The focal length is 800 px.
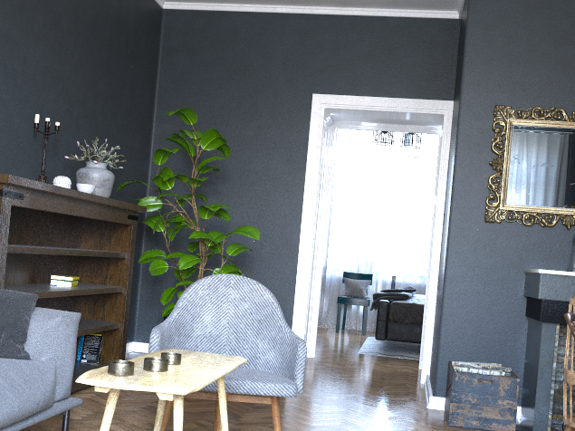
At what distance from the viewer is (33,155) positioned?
15.8ft

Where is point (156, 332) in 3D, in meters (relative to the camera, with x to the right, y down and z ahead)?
(-0.53, 0.48, 3.22)

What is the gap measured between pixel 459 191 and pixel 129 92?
268 centimetres

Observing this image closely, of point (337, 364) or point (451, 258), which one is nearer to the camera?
point (451, 258)

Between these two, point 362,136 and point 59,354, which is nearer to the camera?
point 59,354

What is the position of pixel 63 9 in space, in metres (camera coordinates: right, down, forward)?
(-1.41, -1.29, 5.08)

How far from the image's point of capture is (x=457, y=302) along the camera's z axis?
532 cm

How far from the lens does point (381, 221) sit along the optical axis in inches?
435

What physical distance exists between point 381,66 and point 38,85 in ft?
9.66

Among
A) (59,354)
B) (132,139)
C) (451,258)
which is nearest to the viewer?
(59,354)

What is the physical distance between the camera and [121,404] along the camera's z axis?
4468 millimetres

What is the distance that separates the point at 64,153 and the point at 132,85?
132 cm

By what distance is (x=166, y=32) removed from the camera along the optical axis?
6.95 meters

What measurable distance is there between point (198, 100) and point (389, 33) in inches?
66.1

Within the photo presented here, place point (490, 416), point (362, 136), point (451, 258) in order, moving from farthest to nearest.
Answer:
point (362, 136)
point (451, 258)
point (490, 416)

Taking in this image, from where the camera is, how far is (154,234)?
6.84 m

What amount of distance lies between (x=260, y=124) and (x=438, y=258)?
1.84 meters

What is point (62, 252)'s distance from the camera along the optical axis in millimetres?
4384

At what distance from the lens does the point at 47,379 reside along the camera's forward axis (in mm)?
3050

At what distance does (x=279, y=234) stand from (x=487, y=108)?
2.09 m

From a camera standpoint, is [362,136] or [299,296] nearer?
[299,296]

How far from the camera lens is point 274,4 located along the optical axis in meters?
6.76

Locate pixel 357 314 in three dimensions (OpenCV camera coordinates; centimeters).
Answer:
(96, 137, 1102)
